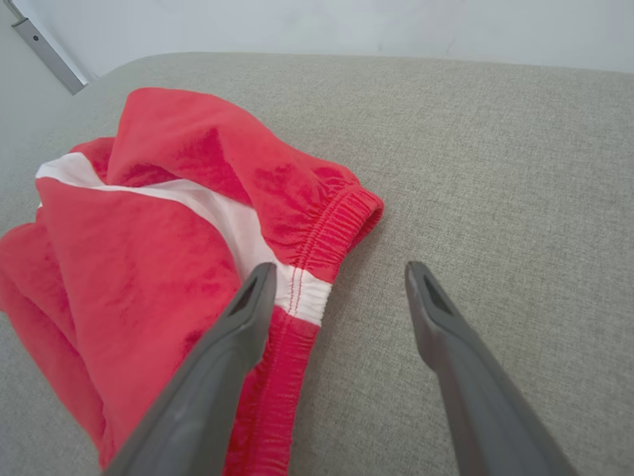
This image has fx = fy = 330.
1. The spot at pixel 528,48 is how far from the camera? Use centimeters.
It's 36.3 cm away.
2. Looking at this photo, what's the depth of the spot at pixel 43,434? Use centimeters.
The depth is 17.5 cm.
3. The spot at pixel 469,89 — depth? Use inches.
Its depth is about 9.2 in.
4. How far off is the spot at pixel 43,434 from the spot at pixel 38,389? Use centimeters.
Roughly 2.6 cm in a straight line.
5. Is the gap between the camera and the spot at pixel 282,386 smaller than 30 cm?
Yes
